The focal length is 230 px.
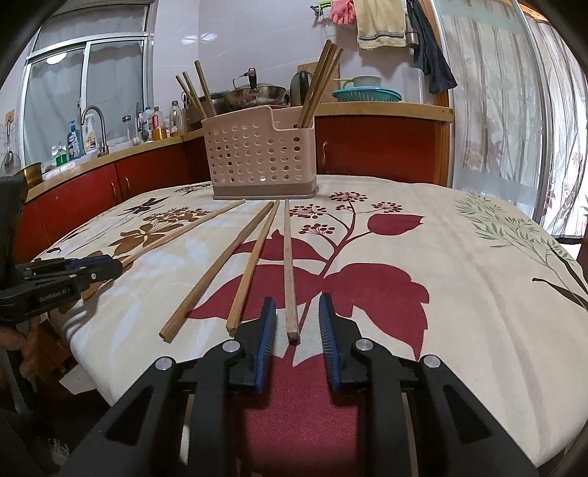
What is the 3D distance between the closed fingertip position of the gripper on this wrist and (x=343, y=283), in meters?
0.039

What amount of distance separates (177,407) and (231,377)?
0.024 meters

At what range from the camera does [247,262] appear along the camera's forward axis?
0.183 metres

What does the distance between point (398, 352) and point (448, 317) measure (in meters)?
0.044

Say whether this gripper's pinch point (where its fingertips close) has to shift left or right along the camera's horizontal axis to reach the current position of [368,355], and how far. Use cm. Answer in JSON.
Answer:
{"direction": "right", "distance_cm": 2.5}

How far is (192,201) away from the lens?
388 mm

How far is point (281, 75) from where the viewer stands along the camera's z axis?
1075mm

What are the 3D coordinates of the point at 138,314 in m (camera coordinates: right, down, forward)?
(-0.115, 0.049, 0.129)

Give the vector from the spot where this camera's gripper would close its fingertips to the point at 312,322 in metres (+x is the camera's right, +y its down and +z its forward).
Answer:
(0.008, 0.006, -0.008)

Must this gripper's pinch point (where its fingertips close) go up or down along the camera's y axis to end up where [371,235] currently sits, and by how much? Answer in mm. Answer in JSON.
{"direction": "up", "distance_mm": 48}

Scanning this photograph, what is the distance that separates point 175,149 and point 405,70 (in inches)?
43.22

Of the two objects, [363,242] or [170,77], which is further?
[170,77]

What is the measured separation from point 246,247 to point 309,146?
18.7 cm

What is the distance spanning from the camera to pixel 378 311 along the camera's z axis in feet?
0.402

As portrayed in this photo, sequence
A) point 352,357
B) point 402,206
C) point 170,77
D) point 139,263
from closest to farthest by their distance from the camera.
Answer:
point 352,357
point 139,263
point 402,206
point 170,77

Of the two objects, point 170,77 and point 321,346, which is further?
point 170,77

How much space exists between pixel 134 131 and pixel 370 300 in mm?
1702

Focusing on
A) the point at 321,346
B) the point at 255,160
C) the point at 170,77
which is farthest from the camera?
the point at 170,77

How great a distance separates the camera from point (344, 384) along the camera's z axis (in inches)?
2.59

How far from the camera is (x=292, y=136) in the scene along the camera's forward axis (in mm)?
289

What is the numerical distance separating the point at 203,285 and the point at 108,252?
19.1 centimetres

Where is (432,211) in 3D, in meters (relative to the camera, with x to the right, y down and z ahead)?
(0.182, -0.048, 0.261)

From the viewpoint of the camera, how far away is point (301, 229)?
0.234 metres

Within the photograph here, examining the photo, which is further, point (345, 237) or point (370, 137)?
point (370, 137)

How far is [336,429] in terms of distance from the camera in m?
0.066

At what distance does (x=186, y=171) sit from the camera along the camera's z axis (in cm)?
100.7

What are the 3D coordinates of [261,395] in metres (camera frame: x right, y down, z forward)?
(-0.015, 0.065, 0.083)
